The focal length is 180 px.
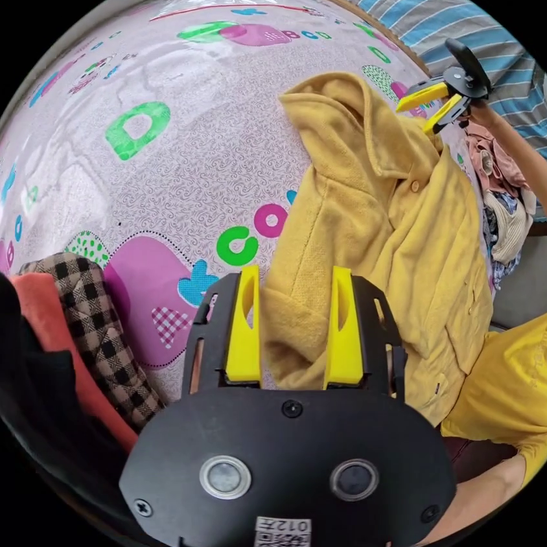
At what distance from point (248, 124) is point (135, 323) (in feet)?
0.881

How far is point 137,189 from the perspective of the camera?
16.0cm

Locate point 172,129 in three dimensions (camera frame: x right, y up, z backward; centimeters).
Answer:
(-12.7, 17.2, -16.0)

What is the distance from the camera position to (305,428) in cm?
4.2

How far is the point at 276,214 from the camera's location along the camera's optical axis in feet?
0.630

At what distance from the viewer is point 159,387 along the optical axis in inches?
6.85

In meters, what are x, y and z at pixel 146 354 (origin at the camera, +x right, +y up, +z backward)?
(-0.150, -0.094, -0.171)

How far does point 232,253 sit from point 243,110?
0.609 feet

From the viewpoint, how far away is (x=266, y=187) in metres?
0.187

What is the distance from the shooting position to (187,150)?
16.7 centimetres

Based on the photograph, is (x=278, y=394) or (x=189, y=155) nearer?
(x=278, y=394)

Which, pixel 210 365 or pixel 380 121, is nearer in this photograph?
pixel 210 365

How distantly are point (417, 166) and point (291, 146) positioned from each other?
19.0 centimetres

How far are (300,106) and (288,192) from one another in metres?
0.112

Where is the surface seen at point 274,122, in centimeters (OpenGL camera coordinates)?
(-0.3, 19.1, -18.3)

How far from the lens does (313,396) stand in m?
0.050

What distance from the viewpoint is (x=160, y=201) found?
167 millimetres

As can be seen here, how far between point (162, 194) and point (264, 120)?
151 mm

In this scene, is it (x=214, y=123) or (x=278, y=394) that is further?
(x=214, y=123)

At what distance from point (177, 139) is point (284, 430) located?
264 millimetres

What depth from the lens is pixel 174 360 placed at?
180mm
